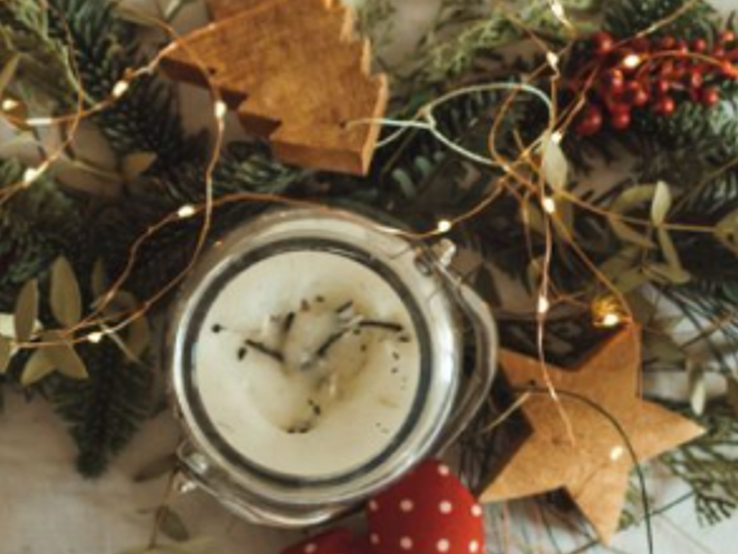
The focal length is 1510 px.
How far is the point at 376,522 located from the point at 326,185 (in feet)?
0.58

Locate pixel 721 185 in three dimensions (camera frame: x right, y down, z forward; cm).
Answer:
(18, -5, 80)

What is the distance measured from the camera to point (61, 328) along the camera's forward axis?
0.75m

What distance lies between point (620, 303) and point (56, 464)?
0.32 metres

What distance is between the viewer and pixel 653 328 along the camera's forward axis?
2.55 feet

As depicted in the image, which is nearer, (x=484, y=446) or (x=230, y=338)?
(x=230, y=338)

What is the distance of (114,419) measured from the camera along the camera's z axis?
2.60 feet

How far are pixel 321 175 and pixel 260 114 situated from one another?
0.19 ft

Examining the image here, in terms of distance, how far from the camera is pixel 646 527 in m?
0.82

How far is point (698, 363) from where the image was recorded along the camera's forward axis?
78 cm

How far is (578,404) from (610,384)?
0.02 meters

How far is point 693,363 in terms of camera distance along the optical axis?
2.54 feet

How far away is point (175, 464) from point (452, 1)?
29 centimetres

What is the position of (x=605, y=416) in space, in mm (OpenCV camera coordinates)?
(115, 68, 743)

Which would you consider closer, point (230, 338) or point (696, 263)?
point (230, 338)

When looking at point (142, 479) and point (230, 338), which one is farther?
point (142, 479)

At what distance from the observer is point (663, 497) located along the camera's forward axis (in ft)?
2.73

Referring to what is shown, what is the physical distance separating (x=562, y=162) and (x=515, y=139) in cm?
5

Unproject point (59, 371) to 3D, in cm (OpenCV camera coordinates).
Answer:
(-16, 5, 77)

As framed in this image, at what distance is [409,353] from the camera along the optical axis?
68 centimetres

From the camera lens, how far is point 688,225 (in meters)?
0.78
